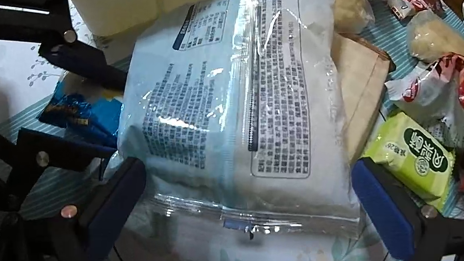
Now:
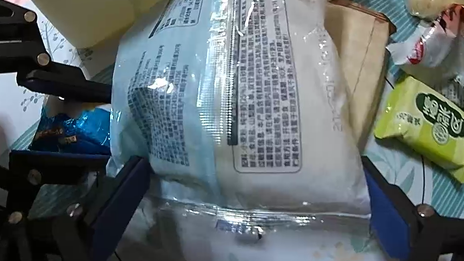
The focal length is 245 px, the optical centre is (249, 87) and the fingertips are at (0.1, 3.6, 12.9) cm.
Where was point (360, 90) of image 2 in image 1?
[357, 117]
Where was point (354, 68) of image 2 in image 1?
[354, 97]
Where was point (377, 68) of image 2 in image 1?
[374, 100]
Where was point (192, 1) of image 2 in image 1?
[216, 20]
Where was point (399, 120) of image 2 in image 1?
[387, 149]
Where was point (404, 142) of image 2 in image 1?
[388, 169]
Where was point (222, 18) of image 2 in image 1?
[243, 38]
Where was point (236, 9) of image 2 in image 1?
[257, 32]
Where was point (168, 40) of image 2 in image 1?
[195, 57]
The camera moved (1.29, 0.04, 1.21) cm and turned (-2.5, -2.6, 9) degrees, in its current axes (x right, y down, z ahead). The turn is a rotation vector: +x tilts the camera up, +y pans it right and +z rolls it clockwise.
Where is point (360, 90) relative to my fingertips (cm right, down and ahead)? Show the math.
Same point in image 1: (357, 117)
Lens distortion: too large to triangulate
Estimated depth: about 12.5 cm
Right of the camera: about 6.1 cm
Down from the camera: about 0.2 cm
Offset = (right, down, depth) - fingertips = (6.1, 0.2, 12.5) - (0.1, 3.6, 12.9) = (6.0, -3.4, -0.4) cm
Would the fingertips close on that exact spot? no
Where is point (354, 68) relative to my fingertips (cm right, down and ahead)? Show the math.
Same point in image 1: (354, 97)
Lens distortion: small
Corrected for the turn = (354, 97) rotated by (2.5, 2.6, -9) degrees = (367, 69)
Disparity in x = 367 - 354 = 13 px
Pixels from centre = 367 - 249 = 118 px
Depth = (focal length * move right - pixels from centre * move ahead) / disparity = (245 * 1.29 - 118 * 1.21) / 13 = (316.05 - 142.78) / 13 = 173.27 / 13 = 13.3 cm
Right of the camera: about 6.1 cm
Down from the camera: about -1.1 cm
Offset = (right, down, depth) - fingertips = (6.1, -1.1, 13.3) - (0.1, 3.6, 12.9) = (6.0, -4.7, 0.4) cm
Would the fingertips close on that exact spot? no
